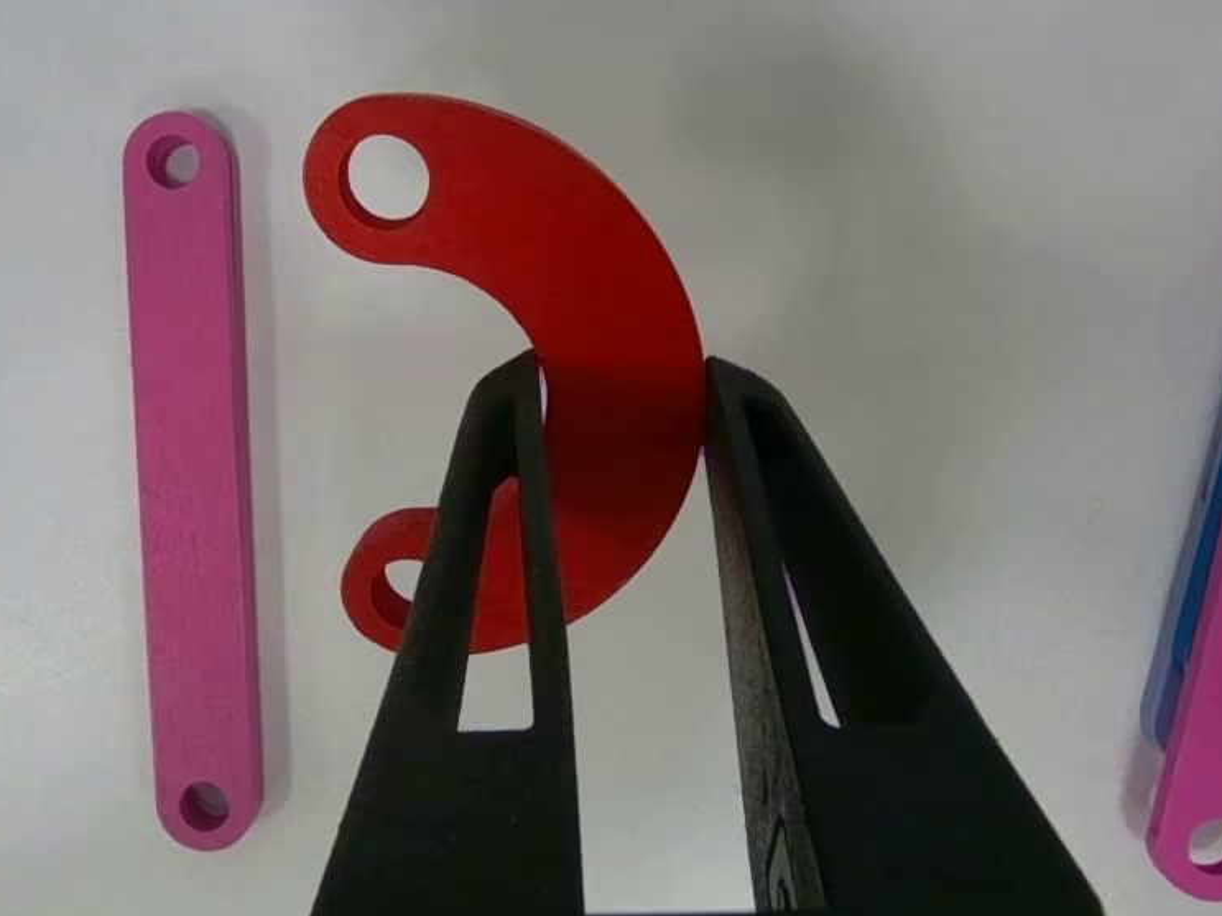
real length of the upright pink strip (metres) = 0.13
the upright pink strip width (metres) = 0.02
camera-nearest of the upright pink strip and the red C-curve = red C-curve
